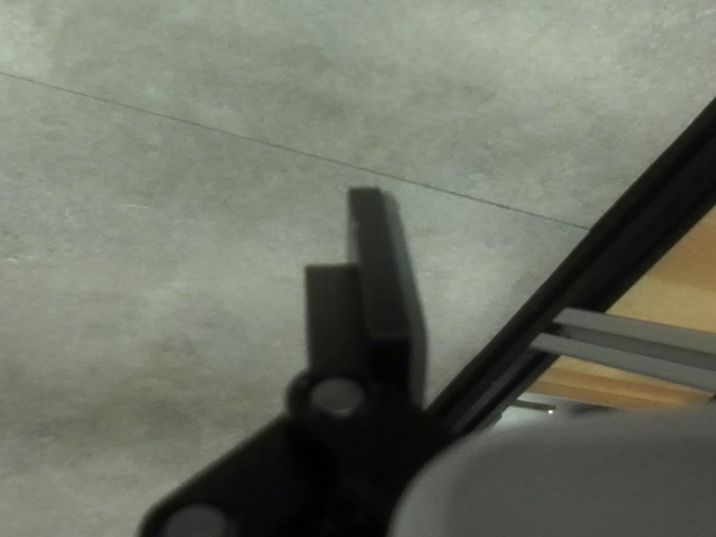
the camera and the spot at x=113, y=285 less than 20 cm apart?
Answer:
no
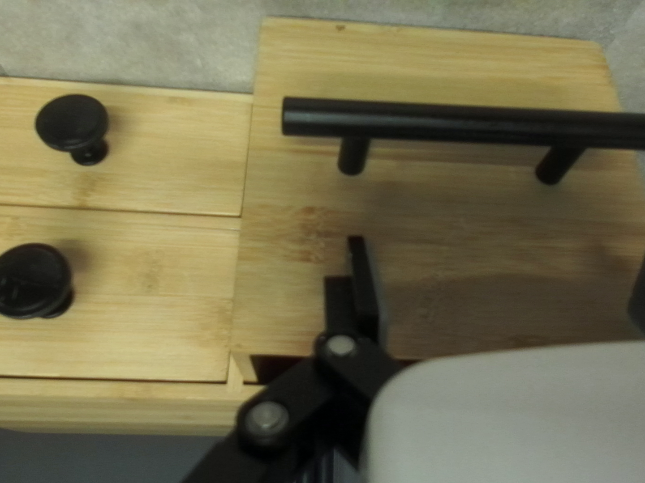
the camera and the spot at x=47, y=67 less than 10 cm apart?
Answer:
no
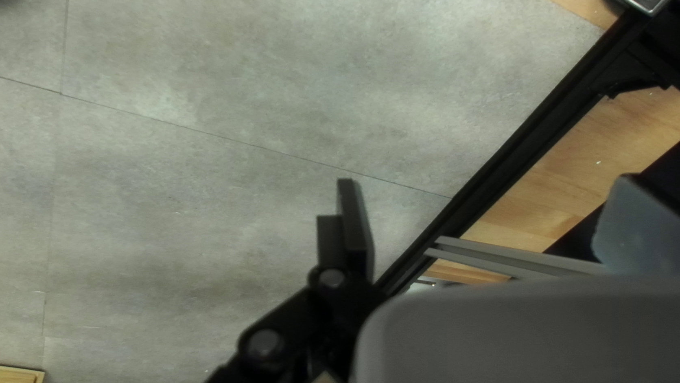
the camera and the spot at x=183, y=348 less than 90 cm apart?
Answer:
yes
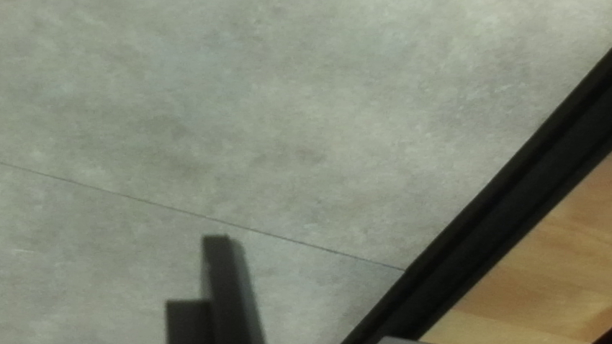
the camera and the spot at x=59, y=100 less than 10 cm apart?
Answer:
no
